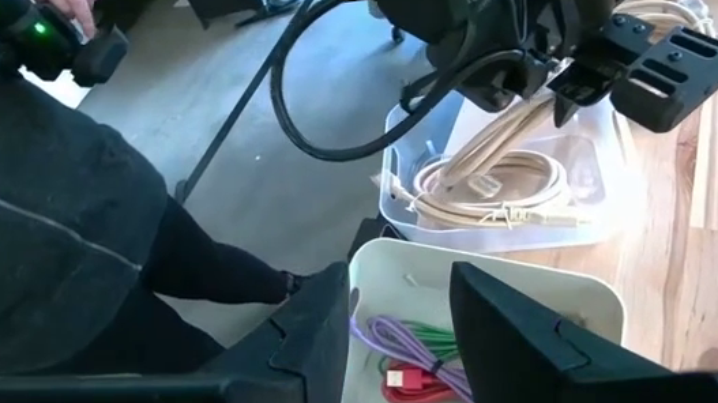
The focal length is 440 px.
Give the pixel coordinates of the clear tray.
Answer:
(466, 223)

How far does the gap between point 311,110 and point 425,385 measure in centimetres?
181.7

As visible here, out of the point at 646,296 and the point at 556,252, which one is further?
the point at 556,252

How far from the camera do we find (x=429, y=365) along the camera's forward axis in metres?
0.331

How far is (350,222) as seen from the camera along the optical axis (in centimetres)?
161.2

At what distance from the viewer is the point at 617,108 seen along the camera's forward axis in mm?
233

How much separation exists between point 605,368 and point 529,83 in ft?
0.678

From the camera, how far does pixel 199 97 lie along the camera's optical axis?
2.560 metres

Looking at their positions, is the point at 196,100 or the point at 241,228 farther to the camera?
the point at 196,100

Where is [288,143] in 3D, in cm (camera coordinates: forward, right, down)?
(200.6, -32.1, -26.2)

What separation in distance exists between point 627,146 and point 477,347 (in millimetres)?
398

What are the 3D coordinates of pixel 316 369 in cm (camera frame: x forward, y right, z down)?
(6.6, -0.6, 2.5)

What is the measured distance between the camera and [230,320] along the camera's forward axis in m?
1.581

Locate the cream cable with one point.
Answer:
(499,174)

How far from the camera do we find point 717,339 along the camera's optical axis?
30.5 centimetres

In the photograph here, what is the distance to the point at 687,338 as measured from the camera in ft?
1.024

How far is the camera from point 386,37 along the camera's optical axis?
83.13 inches

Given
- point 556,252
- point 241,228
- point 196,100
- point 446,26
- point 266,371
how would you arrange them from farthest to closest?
point 196,100
point 241,228
point 556,252
point 446,26
point 266,371

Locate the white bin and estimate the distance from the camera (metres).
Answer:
(549,283), 0.305 metres

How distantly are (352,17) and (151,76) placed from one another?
1512 millimetres
